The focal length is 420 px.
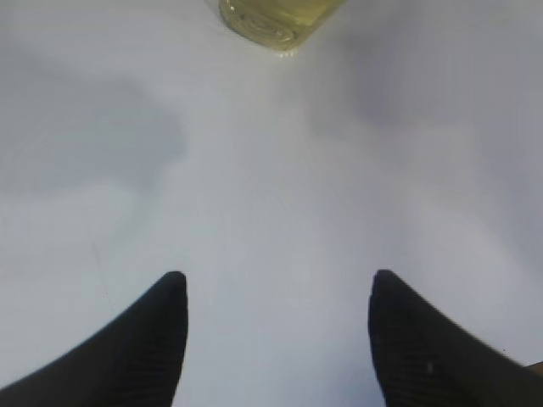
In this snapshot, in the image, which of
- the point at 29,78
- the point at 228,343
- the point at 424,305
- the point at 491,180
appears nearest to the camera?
the point at 424,305

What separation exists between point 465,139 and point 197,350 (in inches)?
9.50

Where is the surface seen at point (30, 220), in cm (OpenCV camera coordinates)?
(-14.4, 1.9, 25.2)

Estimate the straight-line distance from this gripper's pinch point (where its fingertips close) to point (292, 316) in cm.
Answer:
17.9

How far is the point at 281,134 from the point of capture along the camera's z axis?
28.0 centimetres

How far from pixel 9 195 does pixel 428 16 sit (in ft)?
0.974

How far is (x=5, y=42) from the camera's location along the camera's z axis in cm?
24.3

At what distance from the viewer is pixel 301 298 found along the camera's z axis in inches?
11.45

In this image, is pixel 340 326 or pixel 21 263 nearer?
pixel 21 263

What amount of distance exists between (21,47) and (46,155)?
0.064 metres

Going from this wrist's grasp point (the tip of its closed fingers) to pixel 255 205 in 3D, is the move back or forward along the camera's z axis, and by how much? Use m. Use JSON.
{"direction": "forward", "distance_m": 0.159}

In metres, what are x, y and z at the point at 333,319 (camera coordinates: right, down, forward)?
(0.044, 0.092, 0.297)

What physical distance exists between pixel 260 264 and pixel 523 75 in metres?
0.241

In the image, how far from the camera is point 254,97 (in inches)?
10.82

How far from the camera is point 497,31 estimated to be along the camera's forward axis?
12.11 inches

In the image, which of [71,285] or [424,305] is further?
[71,285]

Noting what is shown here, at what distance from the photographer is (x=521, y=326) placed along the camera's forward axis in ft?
1.083

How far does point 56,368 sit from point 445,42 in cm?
31.0

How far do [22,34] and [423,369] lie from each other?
26.9cm

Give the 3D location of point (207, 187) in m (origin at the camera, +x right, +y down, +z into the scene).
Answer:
(-0.042, -0.001, 0.272)

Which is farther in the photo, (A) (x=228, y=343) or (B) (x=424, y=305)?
(A) (x=228, y=343)

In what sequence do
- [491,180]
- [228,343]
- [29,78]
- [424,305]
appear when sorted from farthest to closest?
[491,180] → [228,343] → [29,78] → [424,305]

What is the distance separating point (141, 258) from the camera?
26.7 centimetres

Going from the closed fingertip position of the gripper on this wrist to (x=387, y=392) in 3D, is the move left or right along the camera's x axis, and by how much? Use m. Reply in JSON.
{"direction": "right", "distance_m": 0.027}

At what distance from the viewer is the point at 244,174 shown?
277 mm

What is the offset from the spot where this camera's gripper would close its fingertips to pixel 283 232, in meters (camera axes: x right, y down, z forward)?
(0.006, -0.002, 0.164)

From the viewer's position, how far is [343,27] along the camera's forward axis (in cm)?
28.4
